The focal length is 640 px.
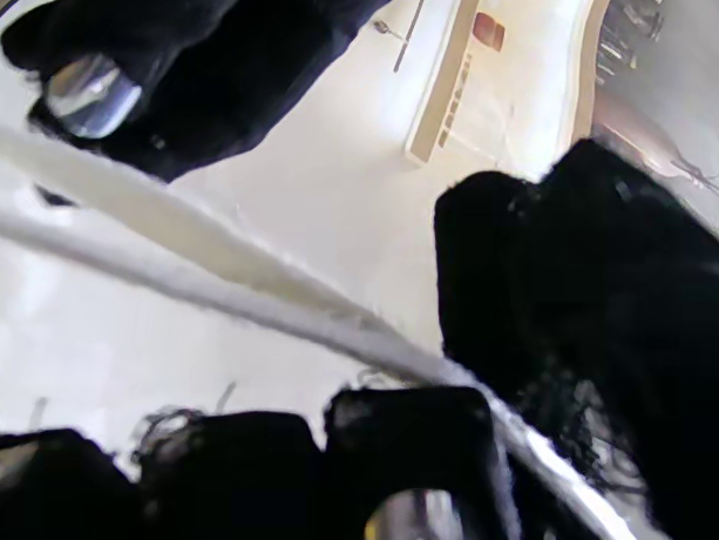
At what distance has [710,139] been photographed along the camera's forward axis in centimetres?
93.8

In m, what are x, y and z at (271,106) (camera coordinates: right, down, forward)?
(-0.025, -0.045, 0.181)

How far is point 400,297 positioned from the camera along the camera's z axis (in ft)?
1.99

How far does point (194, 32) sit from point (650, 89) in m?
0.89

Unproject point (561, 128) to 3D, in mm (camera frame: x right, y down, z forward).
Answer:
(238, -165, 783)

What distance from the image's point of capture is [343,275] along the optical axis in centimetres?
57.9

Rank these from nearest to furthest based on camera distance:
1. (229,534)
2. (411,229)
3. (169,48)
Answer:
(229,534) → (169,48) → (411,229)

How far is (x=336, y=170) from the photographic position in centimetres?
59.8

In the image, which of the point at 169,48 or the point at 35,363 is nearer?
the point at 169,48

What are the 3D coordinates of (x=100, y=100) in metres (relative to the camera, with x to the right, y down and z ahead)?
(-0.056, -0.036, 0.139)

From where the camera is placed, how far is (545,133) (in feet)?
2.52

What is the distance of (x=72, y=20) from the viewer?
14.0cm

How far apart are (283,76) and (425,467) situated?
13.3cm

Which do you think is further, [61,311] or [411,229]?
[411,229]

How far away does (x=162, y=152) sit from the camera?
17.7 centimetres

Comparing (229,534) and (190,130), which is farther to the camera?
(190,130)

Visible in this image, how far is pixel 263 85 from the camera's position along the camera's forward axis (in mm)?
178

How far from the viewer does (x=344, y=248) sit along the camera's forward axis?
0.59 metres

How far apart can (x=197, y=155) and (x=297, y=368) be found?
35.8 cm

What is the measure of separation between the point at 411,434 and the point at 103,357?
0.42 meters

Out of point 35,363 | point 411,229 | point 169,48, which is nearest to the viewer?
point 169,48

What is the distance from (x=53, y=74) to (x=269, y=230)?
407 millimetres

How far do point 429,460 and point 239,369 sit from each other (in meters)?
0.44
